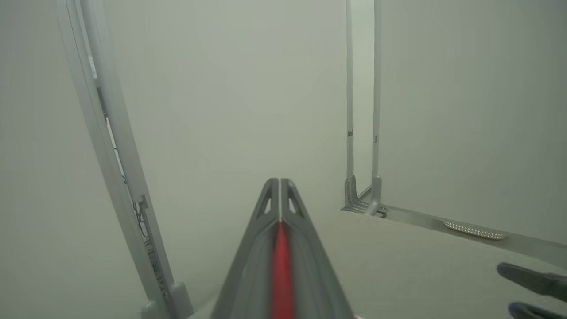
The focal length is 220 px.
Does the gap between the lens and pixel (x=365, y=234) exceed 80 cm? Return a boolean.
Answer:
false
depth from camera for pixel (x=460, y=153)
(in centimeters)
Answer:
90.6 cm
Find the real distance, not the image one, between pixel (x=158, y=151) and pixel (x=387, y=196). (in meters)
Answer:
1.115 m
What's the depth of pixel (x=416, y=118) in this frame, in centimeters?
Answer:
98.3 cm
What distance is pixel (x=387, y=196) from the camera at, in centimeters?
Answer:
118.2 cm
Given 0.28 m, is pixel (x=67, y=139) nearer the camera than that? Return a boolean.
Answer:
false
